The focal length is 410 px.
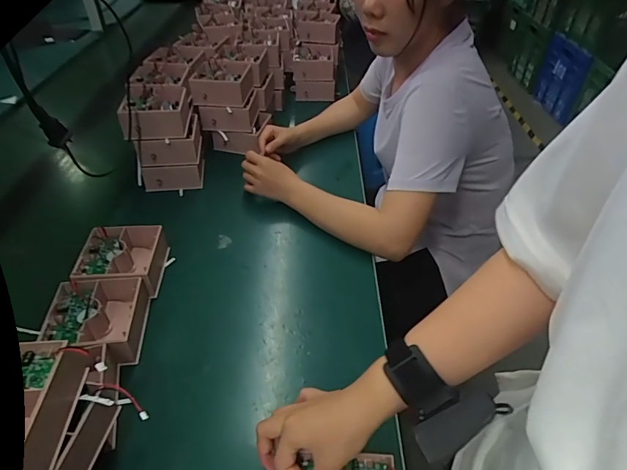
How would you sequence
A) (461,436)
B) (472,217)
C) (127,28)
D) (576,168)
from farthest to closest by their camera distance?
(127,28) > (472,217) > (461,436) > (576,168)

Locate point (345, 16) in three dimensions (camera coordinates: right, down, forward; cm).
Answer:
(10.3, -70.9, 133.6)

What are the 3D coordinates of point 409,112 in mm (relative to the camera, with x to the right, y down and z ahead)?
(138, -177, 593)

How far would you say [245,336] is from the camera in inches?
21.21

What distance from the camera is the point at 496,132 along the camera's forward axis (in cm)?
66.7

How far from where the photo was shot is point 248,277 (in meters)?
0.608

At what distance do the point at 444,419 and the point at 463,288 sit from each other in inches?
4.16

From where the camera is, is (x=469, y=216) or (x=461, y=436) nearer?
(x=461, y=436)

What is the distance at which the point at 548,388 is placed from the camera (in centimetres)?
23.7

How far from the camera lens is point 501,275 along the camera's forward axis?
32.5 cm

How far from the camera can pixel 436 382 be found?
13.13 inches

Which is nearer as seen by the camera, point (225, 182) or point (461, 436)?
point (461, 436)

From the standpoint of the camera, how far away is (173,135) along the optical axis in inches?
27.27

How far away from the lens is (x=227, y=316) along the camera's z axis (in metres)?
0.555

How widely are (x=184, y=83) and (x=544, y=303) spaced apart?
27.50 inches

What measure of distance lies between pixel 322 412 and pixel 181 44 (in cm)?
85.1

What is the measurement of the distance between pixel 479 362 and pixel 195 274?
0.417 metres

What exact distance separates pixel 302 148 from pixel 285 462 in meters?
0.634

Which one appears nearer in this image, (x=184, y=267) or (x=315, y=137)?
(x=184, y=267)

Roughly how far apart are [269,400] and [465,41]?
1.910 ft

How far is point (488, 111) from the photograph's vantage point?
64.2 centimetres

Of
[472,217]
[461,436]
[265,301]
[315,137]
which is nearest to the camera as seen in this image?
[461,436]

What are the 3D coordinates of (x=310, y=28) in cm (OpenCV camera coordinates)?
(-0.8, -52.3, 104.2)
